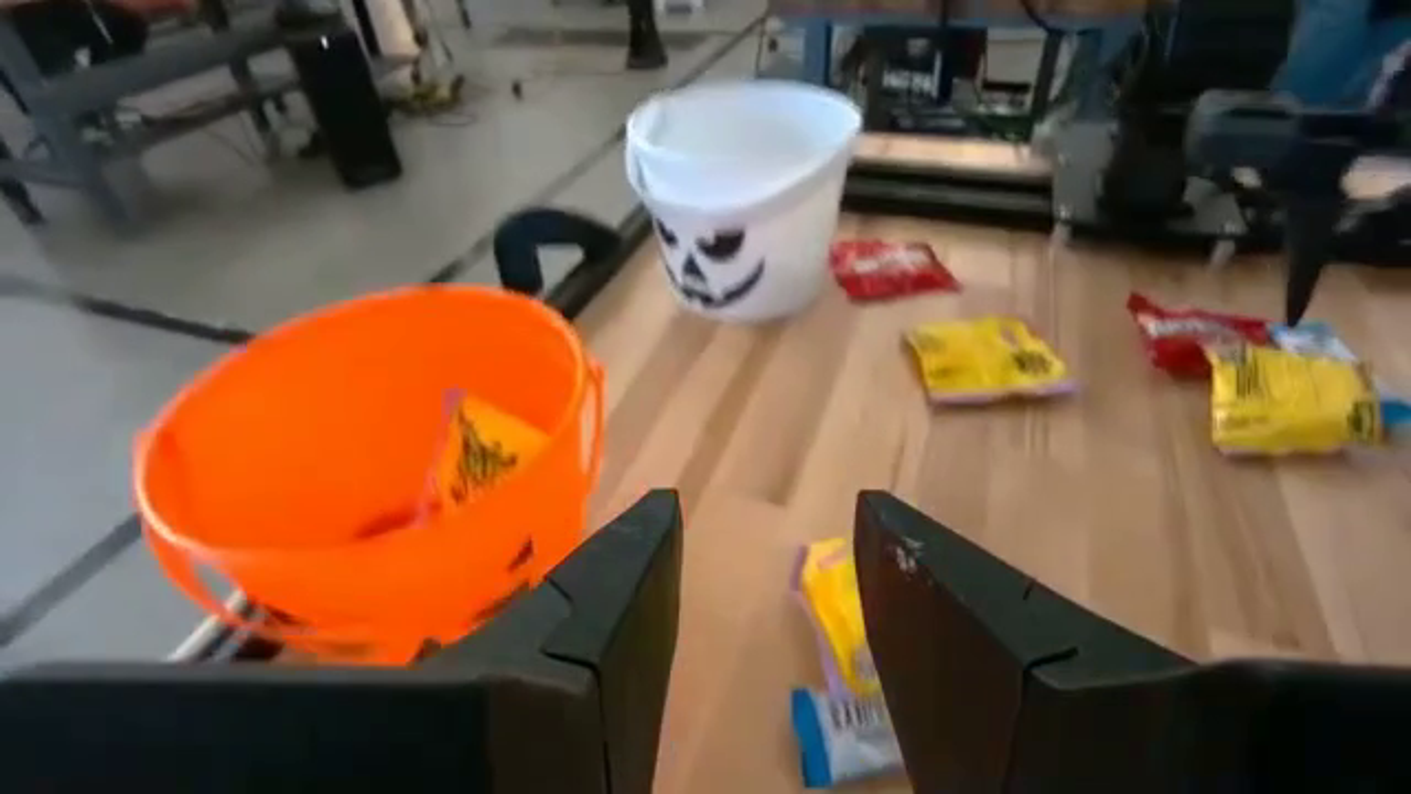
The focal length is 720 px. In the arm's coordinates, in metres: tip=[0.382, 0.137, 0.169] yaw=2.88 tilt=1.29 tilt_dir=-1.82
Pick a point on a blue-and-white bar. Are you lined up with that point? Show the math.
Blue-and-white bar: pixel (838, 733)
Going straight down, the gripper lands: below the picture
Error right in the picture: about 0.024 m
Error up in the picture: about 0.055 m
Picture right, in the arm's axes = (cos(yaw), sin(yaw)) = (cos(2.88), sin(2.88)) = (-0.966, 0.259)
Picture up, in the arm's axes = (-sin(yaw), cos(yaw)) = (-0.259, -0.966)
Move = error right * picture right + error up * picture up = 0.024 * (-0.966, 0.259) + 0.055 * (-0.259, -0.966) = (-0.037, -0.047) m
Target = tip + move = (0.382, 0.137) + (-0.037, -0.047) = (0.345, 0.090) m
Distance to move = sqrt((-0.037)^2 + (-0.047)^2) = 0.060 m
Lined up (within 0.02 m)? 0.060 >= 0.02, so no
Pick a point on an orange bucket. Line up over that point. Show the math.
Orange bucket: pixel (475, 453)
Going straight down, the gripper lands: below the picture
Error right in the picture: about -0.121 m
Error up in the picture: about 0.160 m
Picture right, in the arm's axes = (cos(yaw), sin(yaw)) = (cos(2.88), sin(2.88)) = (-0.966, 0.259)
Picture up, in the arm's axes = (-sin(yaw), cos(yaw)) = (-0.259, -0.966)
Move = error right * picture right + error up * picture up = -0.121 * (-0.966, 0.259) + 0.160 * (-0.259, -0.966) = (0.075, -0.186) m
Target = tip + move = (0.382, 0.137) + (0.075, -0.186) = (0.457, -0.049) m
Distance to move = sqrt(0.075^2 + (-0.186)^2) = 0.201 m
Already lined up (within 0.02 m)? 0.201 >= 0.02, so no
